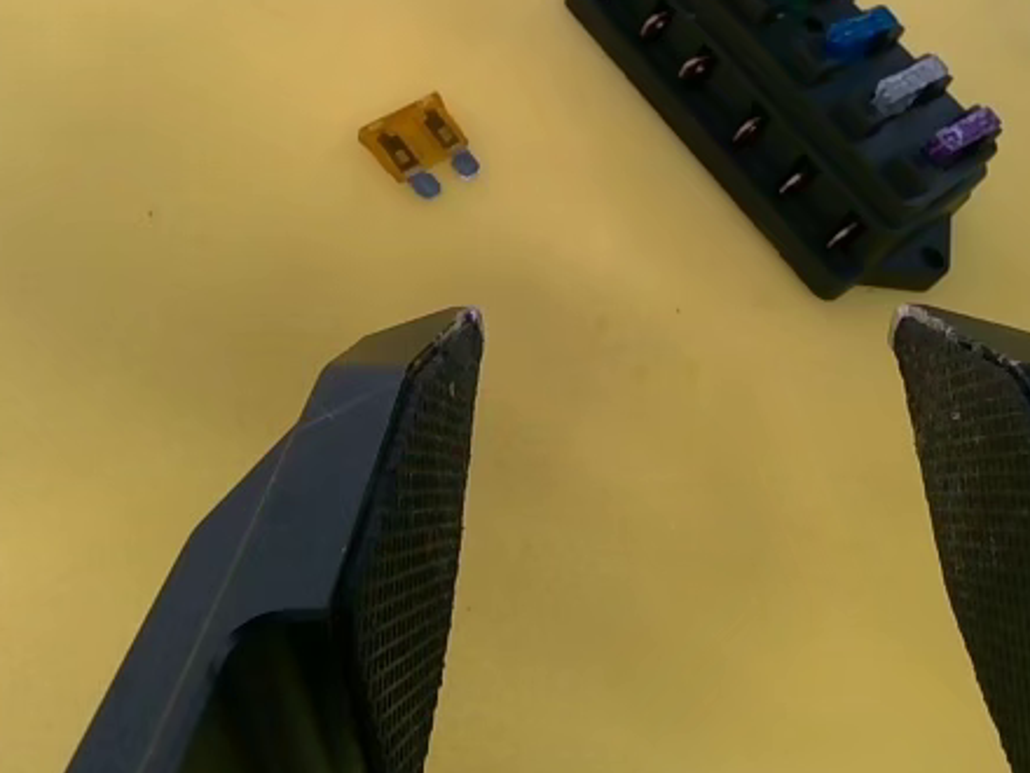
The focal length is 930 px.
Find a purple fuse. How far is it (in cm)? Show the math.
Position in the image: (958, 137)
Endpoints: (927, 154), (995, 117)
Size in pixels = sqrt((995 - 927)^2 + (154 - 117)^2) = 77 px
Real size ≈ 1.5 cm
Distance = focal length * real size / size in pixels = 930 * 1.5 / 77 = 18.1 cm
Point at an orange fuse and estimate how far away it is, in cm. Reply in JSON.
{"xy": [420, 141], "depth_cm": 16.8}
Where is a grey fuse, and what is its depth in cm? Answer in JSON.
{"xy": [914, 87], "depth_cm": 18.0}
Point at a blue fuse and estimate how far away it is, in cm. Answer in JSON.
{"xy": [864, 31], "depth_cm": 18.2}
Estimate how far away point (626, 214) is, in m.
0.18
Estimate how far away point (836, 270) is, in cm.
18.3
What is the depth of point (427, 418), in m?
0.08
